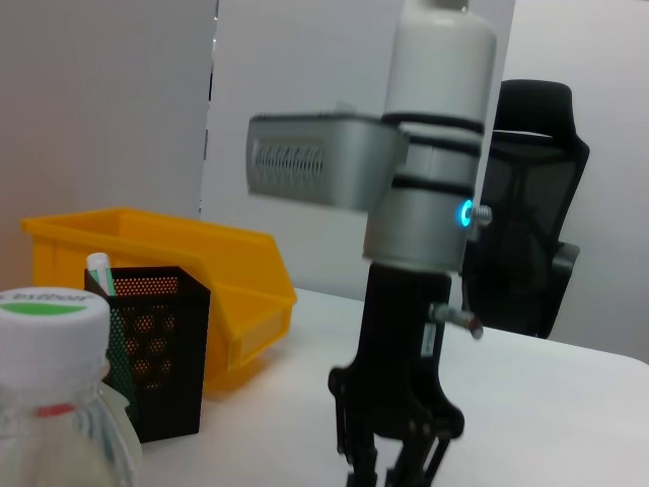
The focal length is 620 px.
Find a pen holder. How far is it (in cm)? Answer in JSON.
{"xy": [158, 345], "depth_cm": 42.2}
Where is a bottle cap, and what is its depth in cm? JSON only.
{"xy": [46, 316], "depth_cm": 15.4}
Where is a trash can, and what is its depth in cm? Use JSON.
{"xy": [203, 264], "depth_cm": 48.8}
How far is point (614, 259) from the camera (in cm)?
247.1
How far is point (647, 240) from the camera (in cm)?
243.0
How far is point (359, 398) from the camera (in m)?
0.33
